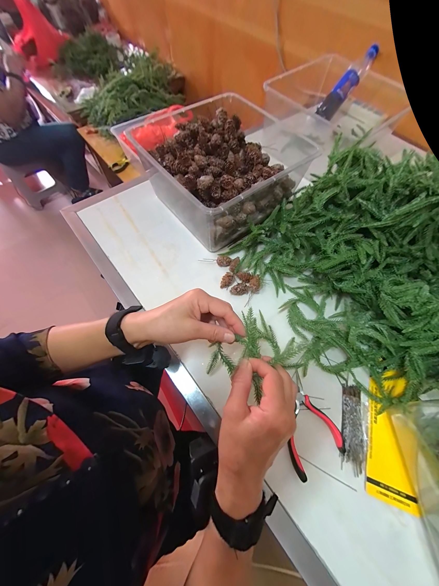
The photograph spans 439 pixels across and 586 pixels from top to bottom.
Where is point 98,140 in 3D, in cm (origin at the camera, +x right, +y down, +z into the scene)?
(-63.5, -79.9, 106.7)

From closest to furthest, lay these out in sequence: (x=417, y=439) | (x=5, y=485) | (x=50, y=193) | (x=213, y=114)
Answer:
(x=5, y=485), (x=417, y=439), (x=213, y=114), (x=50, y=193)

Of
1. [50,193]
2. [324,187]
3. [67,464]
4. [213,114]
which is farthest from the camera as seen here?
[50,193]

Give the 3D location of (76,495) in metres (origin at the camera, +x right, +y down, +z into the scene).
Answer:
(-0.196, 0.279, 0.280)

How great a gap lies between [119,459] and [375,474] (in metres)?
0.384

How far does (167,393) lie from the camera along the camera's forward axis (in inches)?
29.53

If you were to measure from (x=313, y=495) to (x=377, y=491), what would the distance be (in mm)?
94

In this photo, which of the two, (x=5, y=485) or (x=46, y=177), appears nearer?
(x=5, y=485)

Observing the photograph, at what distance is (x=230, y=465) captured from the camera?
19.8 centimetres

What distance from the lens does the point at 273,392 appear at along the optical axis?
0.215m

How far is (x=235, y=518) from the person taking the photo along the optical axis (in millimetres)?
188

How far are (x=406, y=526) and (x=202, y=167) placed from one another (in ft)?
2.210

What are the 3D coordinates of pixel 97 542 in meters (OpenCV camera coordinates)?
(-0.152, 0.312, 0.254)

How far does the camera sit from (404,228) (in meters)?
0.354

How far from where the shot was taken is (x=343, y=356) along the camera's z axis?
375 millimetres

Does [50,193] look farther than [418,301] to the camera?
Yes

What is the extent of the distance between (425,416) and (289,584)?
62.9 cm

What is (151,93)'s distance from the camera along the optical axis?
95.7cm

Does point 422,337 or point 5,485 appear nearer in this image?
point 5,485

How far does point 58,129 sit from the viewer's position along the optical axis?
1139mm

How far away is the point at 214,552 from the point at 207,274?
39.3 centimetres

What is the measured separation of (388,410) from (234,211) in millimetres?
444

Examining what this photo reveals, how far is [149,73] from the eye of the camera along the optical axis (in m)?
1.083
